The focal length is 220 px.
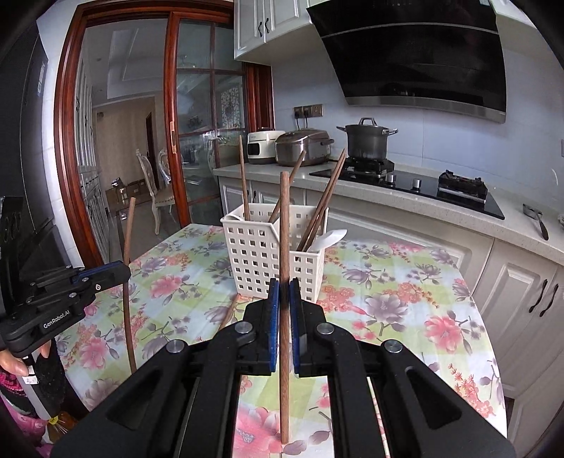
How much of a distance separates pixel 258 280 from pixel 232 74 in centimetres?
173.1

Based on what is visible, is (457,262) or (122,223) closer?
(457,262)

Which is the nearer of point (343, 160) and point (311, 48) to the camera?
point (343, 160)

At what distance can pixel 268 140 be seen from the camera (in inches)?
51.21

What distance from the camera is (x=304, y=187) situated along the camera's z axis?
0.866m

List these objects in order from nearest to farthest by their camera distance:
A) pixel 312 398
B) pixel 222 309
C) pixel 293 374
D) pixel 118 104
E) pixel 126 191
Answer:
1. pixel 312 398
2. pixel 293 374
3. pixel 222 309
4. pixel 118 104
5. pixel 126 191

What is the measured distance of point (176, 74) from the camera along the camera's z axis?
105.0 cm

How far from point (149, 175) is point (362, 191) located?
2.572m

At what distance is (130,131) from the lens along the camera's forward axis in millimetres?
4161

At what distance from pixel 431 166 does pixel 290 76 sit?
1192mm

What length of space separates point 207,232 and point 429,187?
32.15 inches

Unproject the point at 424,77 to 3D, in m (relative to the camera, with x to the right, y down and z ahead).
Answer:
(0.652, -0.718, 0.644)

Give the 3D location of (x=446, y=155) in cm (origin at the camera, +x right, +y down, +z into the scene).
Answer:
(85.3, -40.3, 84.6)

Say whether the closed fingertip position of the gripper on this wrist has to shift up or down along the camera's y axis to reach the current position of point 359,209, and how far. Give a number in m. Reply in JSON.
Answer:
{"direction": "up", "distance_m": 0.119}

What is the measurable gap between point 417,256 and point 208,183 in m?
1.501

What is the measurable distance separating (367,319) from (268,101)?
1.753 m

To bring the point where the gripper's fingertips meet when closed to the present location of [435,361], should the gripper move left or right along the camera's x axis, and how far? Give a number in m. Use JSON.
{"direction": "right", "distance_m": 0.211}

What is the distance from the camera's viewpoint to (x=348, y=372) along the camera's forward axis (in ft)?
0.186

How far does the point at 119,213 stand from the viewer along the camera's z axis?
349.5cm

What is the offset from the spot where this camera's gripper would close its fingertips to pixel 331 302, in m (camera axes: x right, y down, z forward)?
(0.082, 0.082, 0.223)

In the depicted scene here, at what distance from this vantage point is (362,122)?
0.884m

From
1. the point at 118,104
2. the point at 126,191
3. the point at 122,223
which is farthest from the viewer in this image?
the point at 126,191

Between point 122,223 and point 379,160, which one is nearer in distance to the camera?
point 379,160

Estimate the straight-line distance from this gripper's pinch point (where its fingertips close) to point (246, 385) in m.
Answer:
0.182

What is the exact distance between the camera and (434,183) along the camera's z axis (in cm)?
76.4

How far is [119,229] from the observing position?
2749 mm

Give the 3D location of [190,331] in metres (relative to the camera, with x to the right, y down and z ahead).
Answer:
(-0.148, 0.157, 0.297)
